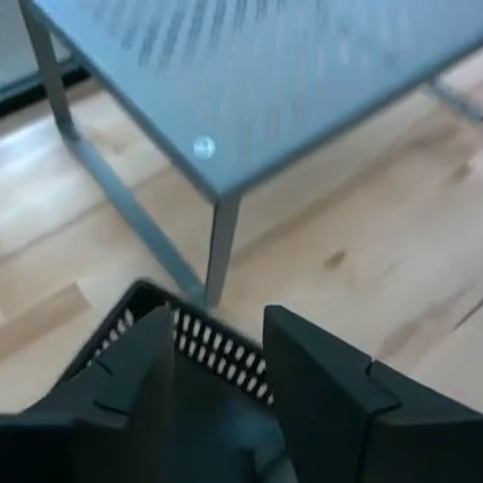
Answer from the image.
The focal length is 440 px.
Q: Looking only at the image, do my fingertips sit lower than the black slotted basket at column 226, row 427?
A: no
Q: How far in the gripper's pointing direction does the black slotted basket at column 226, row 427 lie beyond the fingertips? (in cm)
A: 10.8
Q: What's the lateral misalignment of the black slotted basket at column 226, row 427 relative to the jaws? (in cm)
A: right: 1.6
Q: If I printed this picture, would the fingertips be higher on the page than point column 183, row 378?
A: yes
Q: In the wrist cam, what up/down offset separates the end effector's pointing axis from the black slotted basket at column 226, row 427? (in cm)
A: down: 13.3
